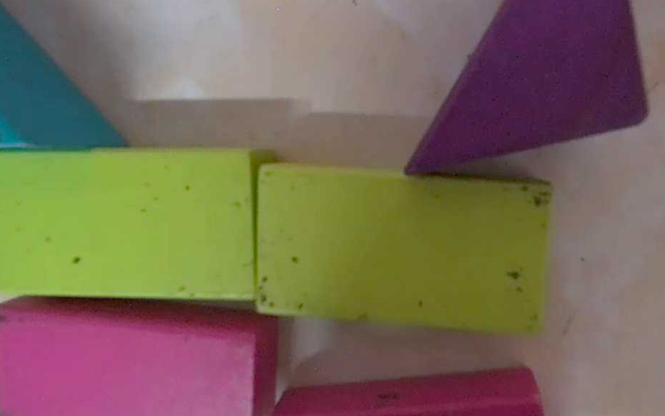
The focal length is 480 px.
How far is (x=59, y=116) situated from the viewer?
0.359ft

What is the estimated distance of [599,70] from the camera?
0.073 metres

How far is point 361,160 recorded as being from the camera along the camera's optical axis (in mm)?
112

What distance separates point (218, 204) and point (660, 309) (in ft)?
0.331

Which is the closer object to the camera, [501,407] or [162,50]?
[501,407]

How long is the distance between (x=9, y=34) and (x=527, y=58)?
10.9 centimetres

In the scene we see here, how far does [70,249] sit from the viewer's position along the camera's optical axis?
11.3 cm

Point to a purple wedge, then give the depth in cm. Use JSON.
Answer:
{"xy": [553, 34], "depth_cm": 7.4}

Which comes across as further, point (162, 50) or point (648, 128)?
point (162, 50)

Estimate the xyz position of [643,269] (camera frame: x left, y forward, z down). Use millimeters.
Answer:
(-71, 101, 13)

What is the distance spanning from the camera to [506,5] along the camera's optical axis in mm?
77

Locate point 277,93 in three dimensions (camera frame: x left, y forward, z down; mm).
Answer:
(12, 115, -24)

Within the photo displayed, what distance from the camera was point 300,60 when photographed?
0.372ft

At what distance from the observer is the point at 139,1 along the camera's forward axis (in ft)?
0.394

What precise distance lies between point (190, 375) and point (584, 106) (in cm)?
9.4

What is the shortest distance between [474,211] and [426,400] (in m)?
0.041

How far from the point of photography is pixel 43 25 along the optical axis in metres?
0.125

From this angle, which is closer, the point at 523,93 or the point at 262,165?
the point at 523,93
